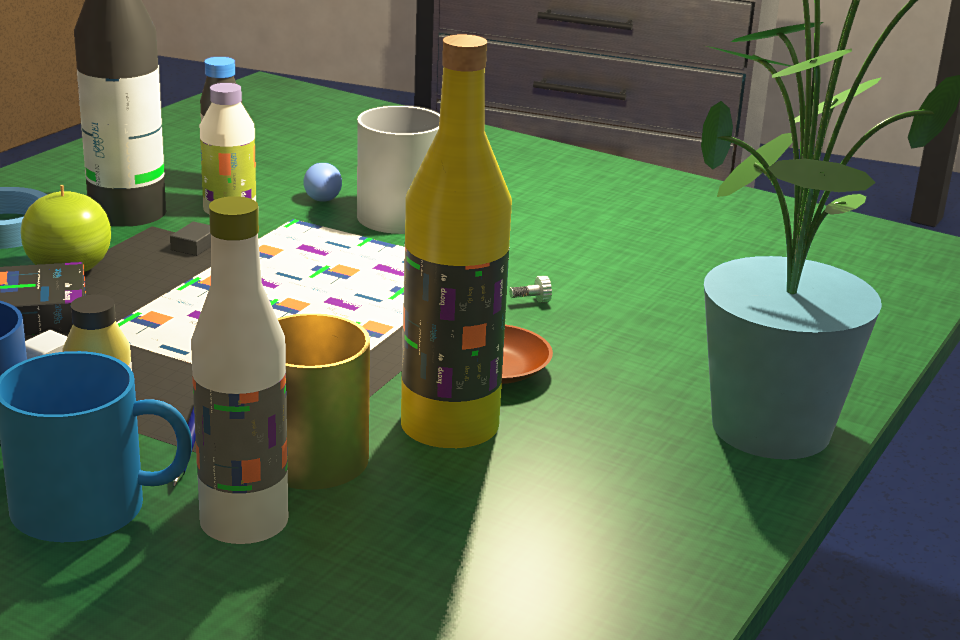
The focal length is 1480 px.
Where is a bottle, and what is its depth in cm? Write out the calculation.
Position in the image: (456, 267)
Endpoints: (445, 447), (467, 35)
Apparent span = √((467 - 445)² + (447 - 35)²) = 413 px
True span ≈ 30.6 cm
Distance from the camera = focal length · true span / apparent span = 1480 · 30.6 / 413 = 109.7 cm
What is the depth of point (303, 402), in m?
1.01
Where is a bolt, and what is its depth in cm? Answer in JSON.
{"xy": [535, 290], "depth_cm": 132.4}
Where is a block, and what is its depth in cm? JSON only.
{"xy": [191, 239], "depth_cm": 138.7}
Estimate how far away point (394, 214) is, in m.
1.45
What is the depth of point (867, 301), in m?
1.09
